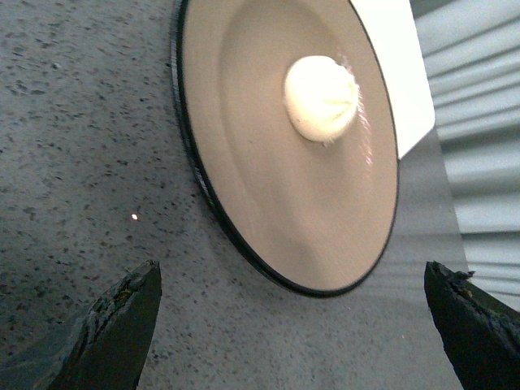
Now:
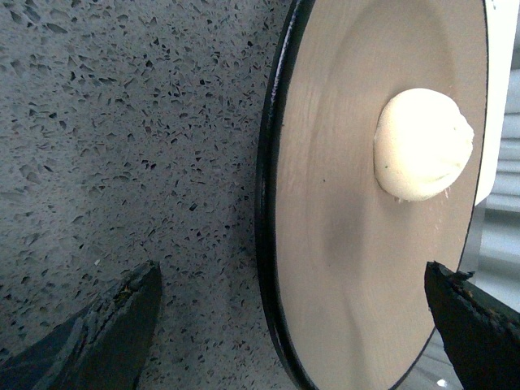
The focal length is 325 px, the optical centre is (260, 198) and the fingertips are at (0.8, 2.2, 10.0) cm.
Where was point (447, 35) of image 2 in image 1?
[318, 13]
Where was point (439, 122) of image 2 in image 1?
[323, 77]
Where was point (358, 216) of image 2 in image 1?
[292, 163]
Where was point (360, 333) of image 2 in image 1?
[319, 246]
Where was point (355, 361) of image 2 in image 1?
[318, 264]
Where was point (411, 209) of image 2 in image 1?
[341, 149]
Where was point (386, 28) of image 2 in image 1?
[263, 21]
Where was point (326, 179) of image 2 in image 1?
[252, 141]
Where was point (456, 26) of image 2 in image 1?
[322, 5]
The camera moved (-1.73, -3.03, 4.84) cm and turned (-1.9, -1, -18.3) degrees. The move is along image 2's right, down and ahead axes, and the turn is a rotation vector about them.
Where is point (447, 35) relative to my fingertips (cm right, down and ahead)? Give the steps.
In image 1: (318, 13)
Lens distortion: small
Without the rotation = (318, 13) rotated by (1.9, 1, 18.3) degrees = (383, 27)
Parallax in x = 383 − 447 = -64 px
Pixels from centre = 383 − 260 = 123 px
Depth = (focal length × move right − pixels from centre × move ahead) ÷ parallax = (325 × (-1.73) − 123 × 4.84) ÷ (-64) = (-562.25 − 595.32) ÷ (-64) = -1157.57 ÷ (-64) = 18.1 cm
Right of the camera ≈ 10.6 cm
Down from the camera ≈ -9.3 cm
From the fingertips = (right, down, depth) − fingertips = (10.6, -9.3, 18.1) − (0.8, 2.2, 10.0) = (9.8, -11.5, 8.1) cm
Between the fingers? no
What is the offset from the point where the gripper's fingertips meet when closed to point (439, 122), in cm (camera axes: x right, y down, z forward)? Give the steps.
In image 1: (323, 77)
Lens distortion: small
Without the rotation = (323, 77) rotated by (1.9, 1, 18.3) degrees = (367, 92)
Parallax in x = 367 − 439 = -72 px
Pixels from centre = 367 − 260 = 107 px
Depth = (focal length × move right − pixels from centre × move ahead) ÷ parallax = (325 × (-1.73) − 107 × 4.84) ÷ (-72) = (-562.25 − 517.88) ÷ (-72) = -1080.13 ÷ (-72) = 15.0 cm
Right of the camera ≈ 8.4 cm
Down from the camera ≈ -3.6 cm
From the fingertips = (right, down, depth) − fingertips = (8.4, -3.6, 15.0) − (0.8, 2.2, 10.0) = (7.6, -5.8, 5.0) cm
Between the fingers? no
